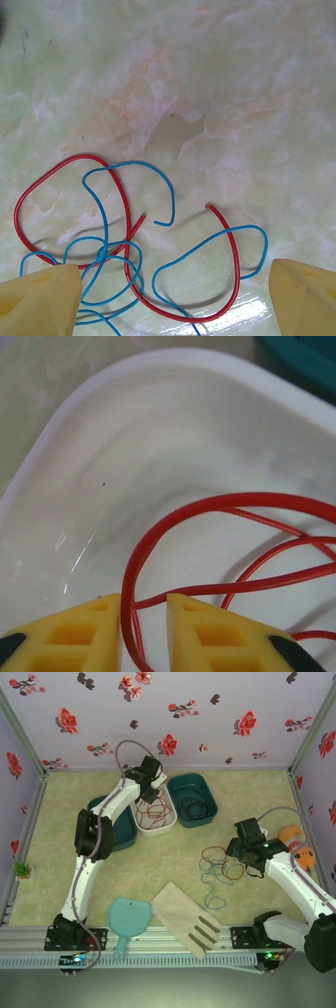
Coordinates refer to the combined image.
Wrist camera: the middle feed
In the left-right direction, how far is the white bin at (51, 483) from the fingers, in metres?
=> Left: 0.038 metres
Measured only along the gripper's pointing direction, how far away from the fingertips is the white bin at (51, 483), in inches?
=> 1.3 inches
